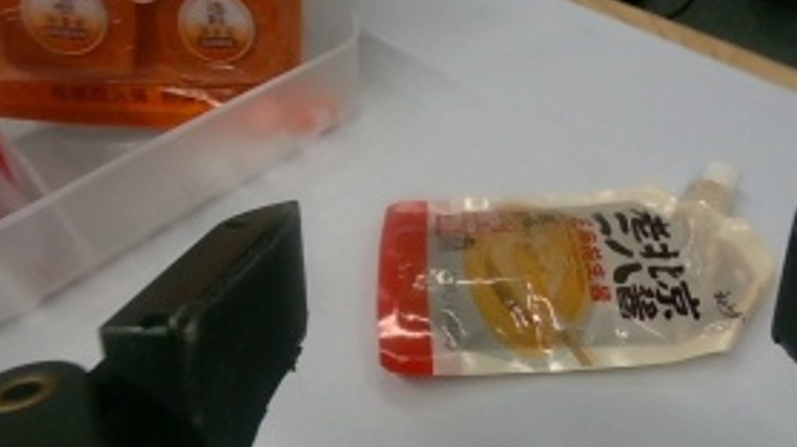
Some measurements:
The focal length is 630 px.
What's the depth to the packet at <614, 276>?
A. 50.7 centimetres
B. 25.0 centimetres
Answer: B. 25.0 centimetres
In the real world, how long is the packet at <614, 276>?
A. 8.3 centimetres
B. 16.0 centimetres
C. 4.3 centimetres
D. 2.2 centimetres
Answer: B. 16.0 centimetres
